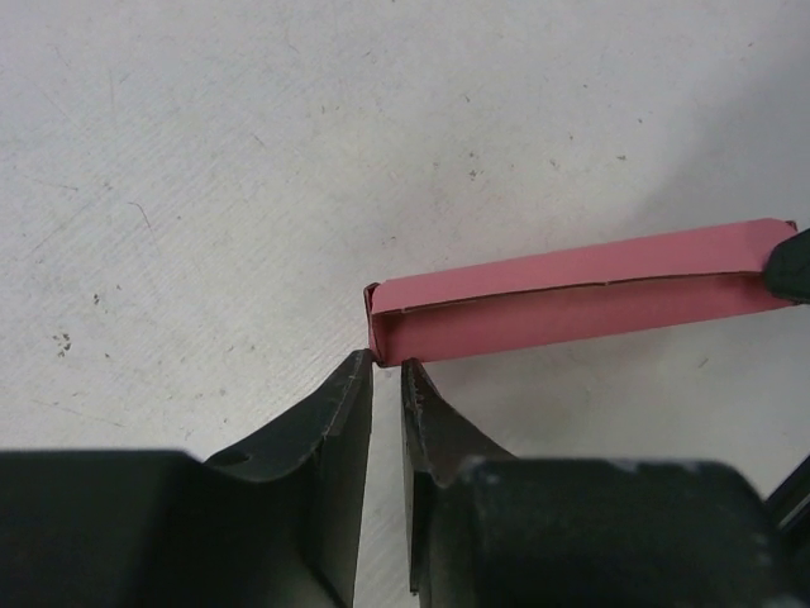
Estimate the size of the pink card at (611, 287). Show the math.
Real size ≈ 11.0 cm
Edge pixels: (370, 324), (764, 265)
Size in the image = √((764 − 370)² + (324 − 265)²) = 398 px
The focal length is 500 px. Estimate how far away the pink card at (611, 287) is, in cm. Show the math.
Depth = focal length × real size ÷ size in the image = 500 × 11.0 ÷ 398 = 13.8 cm
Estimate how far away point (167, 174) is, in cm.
24.6
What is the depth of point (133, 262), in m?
0.24
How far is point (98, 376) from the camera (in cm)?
23.2
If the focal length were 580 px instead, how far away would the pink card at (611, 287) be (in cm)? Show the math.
Depth = focal length × real size ÷ size in the image = 580 × 11.0 ÷ 398 = 16.0 cm
